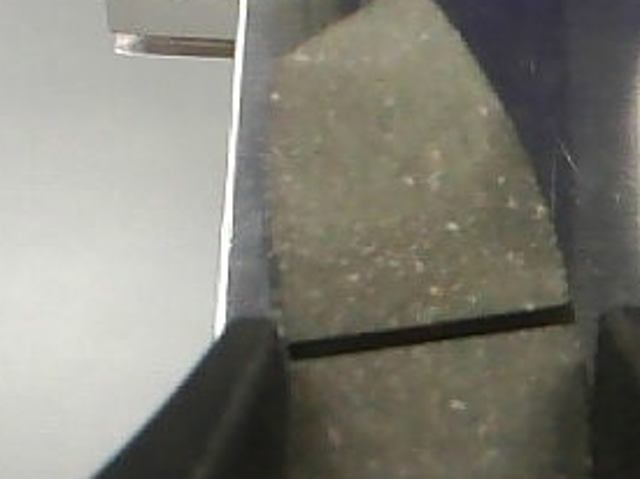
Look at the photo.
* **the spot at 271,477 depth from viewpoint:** 11 centimeters.
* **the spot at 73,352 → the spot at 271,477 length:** 105 centimeters.
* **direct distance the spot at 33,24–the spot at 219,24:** 43 centimeters.
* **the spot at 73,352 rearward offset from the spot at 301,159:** 100 centimeters.
